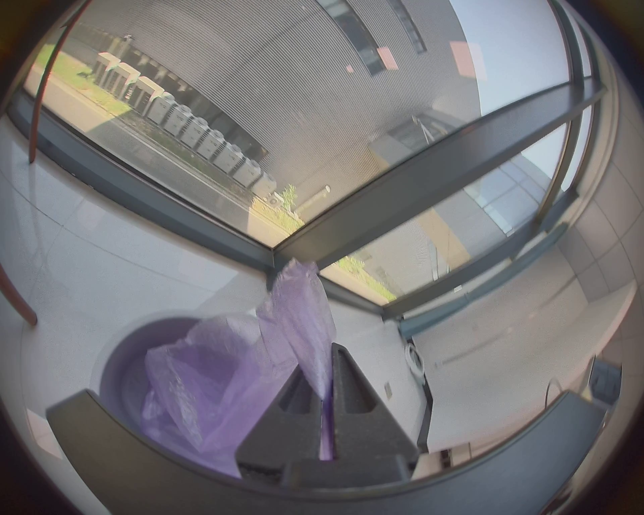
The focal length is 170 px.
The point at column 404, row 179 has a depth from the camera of 0.455 meters.
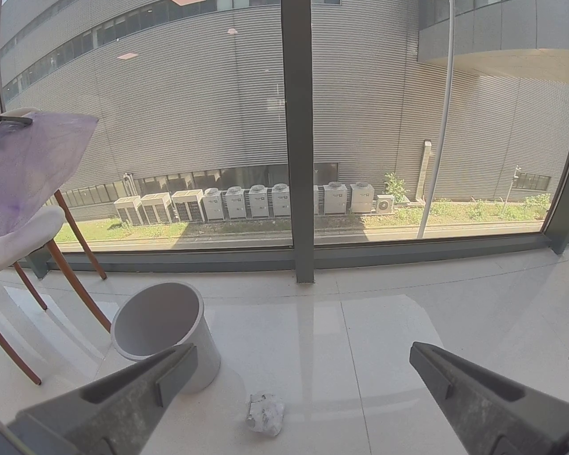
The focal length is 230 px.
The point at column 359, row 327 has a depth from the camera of 0.653 meters.
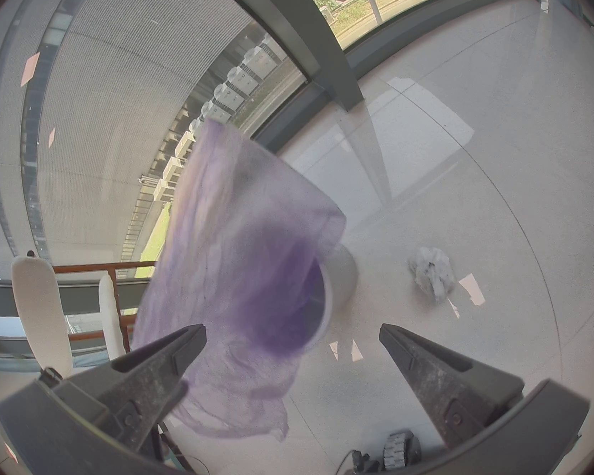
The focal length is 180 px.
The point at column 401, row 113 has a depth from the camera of 0.386 meters.
